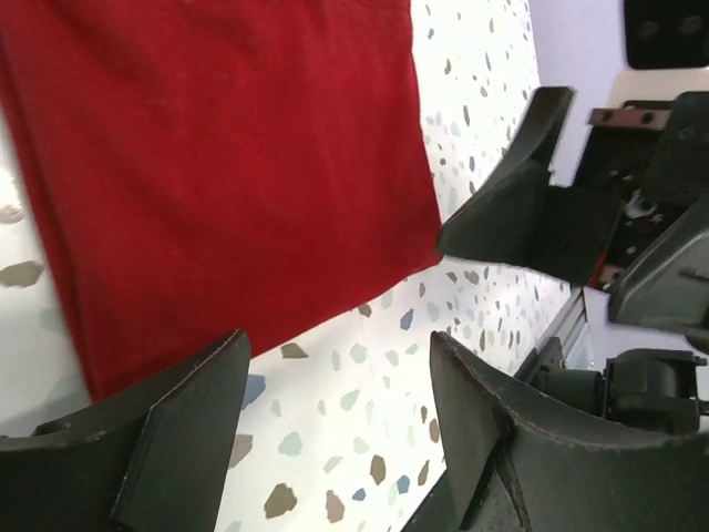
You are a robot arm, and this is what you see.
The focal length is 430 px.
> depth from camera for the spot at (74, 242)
13.8 cm
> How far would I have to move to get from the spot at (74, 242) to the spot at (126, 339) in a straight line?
3.7 cm
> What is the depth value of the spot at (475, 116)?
42.3 cm
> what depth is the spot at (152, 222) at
15.8 cm
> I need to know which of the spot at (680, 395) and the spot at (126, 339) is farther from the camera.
The spot at (680, 395)
